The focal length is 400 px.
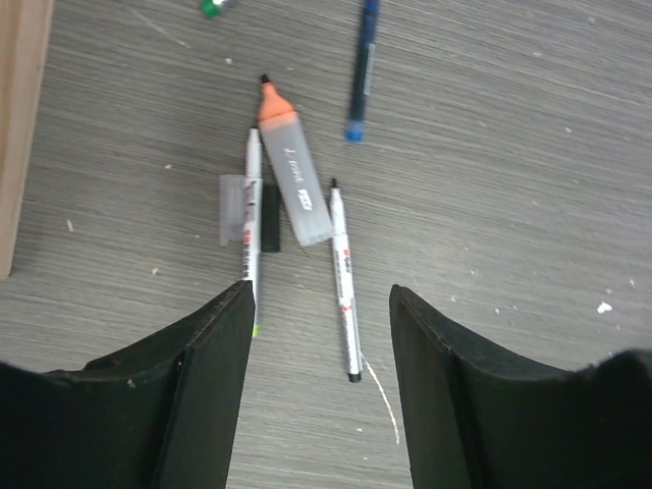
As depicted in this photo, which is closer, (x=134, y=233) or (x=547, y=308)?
(x=134, y=233)

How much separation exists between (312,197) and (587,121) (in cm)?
19.4

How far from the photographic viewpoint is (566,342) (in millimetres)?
288

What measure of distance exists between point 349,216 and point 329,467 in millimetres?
178

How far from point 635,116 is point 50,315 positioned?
0.41m

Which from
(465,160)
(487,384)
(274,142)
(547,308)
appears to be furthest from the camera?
(547,308)

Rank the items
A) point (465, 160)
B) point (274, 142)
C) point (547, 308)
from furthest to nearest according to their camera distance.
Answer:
1. point (547, 308)
2. point (465, 160)
3. point (274, 142)

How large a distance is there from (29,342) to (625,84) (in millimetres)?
423

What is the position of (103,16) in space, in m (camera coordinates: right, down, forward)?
(-0.127, -0.131, 0.225)

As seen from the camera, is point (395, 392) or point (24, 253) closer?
point (24, 253)

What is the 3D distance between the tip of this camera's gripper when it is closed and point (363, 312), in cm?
12.4

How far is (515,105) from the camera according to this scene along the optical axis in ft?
0.85

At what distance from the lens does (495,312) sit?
0.913 feet

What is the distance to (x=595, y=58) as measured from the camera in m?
0.26

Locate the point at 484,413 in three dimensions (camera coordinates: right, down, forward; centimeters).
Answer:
(2.4, 2.6, 6.1)

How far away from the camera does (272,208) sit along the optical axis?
244mm

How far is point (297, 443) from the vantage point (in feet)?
0.91

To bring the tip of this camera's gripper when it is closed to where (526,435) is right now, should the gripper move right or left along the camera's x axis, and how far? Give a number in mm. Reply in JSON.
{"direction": "right", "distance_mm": 30}

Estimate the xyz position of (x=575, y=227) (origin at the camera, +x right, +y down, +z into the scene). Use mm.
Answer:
(174, -13, 276)

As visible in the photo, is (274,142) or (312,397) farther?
(312,397)

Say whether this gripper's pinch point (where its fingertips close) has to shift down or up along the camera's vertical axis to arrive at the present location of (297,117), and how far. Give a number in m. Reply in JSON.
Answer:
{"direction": "up", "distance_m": 0.092}

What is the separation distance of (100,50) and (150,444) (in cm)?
24.1

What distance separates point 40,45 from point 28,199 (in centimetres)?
8.7

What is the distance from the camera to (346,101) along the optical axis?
0.25 meters

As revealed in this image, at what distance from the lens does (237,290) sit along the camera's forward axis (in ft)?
0.43

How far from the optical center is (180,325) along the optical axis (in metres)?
0.10

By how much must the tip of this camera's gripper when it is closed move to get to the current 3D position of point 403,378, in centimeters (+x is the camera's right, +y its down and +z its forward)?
(2.6, 2.3, -2.9)
